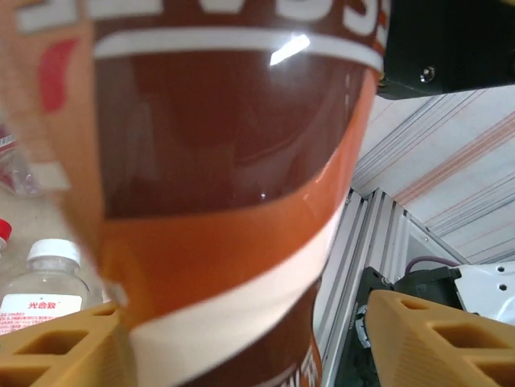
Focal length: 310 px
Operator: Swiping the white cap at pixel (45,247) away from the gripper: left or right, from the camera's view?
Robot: Left
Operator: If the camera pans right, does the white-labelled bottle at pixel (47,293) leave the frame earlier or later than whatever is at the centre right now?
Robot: Earlier
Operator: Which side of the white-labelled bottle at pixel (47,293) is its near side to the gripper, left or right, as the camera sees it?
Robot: Right
